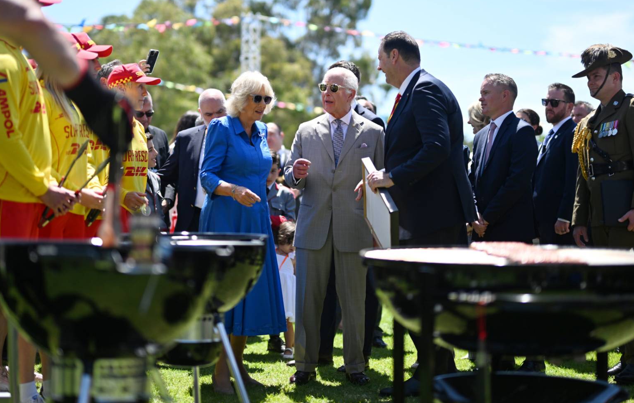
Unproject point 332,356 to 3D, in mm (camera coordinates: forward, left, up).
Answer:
(5869, -129, -1289)

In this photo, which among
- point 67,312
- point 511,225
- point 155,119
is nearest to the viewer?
point 67,312

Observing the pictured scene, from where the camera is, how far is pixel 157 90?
3433 centimetres

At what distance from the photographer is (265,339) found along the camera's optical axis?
24.2 feet

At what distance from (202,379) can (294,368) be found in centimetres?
91

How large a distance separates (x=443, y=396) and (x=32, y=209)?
203 centimetres

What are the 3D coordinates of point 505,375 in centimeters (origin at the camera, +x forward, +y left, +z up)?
(275, -74, -68)

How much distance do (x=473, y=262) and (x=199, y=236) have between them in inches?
48.5

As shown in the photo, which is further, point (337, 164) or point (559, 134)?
point (559, 134)

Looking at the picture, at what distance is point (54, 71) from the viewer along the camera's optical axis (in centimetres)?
193

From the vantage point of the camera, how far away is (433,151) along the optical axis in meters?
4.49

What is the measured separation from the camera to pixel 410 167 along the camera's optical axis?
448 cm

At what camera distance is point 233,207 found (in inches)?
190

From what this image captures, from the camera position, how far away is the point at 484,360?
1979mm

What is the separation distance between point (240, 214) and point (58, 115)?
1.50 m

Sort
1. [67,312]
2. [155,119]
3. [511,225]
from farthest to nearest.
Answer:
[155,119] → [511,225] → [67,312]

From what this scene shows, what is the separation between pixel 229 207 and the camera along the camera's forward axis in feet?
15.9

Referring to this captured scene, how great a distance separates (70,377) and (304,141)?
3667 mm

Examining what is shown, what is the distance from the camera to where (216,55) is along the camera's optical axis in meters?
38.3

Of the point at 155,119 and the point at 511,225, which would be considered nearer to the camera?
the point at 511,225

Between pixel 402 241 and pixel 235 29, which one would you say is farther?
pixel 235 29

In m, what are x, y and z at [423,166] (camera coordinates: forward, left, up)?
(4.49, -0.68, 0.22)

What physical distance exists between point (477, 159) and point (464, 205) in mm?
1450
